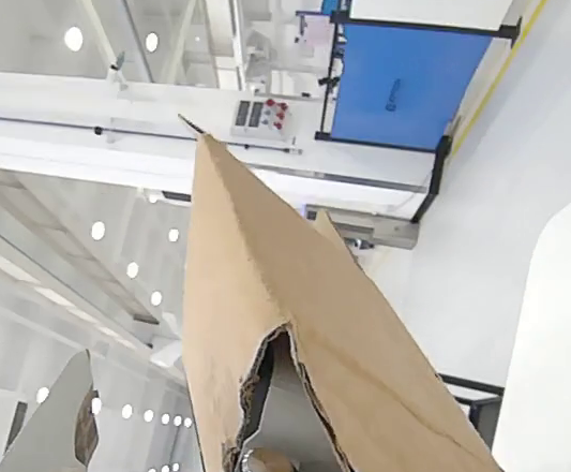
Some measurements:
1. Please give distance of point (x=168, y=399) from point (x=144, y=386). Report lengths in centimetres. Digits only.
36
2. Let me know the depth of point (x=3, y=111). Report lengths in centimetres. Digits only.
284
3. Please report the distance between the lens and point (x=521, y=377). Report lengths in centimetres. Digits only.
65
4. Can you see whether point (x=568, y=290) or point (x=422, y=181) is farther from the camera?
point (x=422, y=181)
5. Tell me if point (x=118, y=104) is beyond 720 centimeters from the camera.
No
